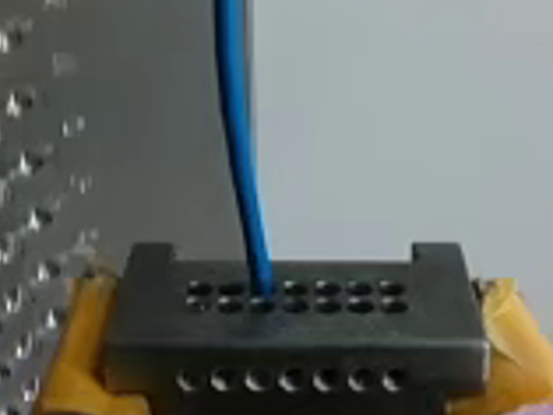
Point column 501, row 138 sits 1.175m from the camera.
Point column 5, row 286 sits 0.318m from the camera.
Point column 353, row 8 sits 1.049m from the camera.
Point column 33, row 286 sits 0.321m from the camera.
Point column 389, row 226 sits 1.221m from the camera.
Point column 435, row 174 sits 1.186m from the camera.
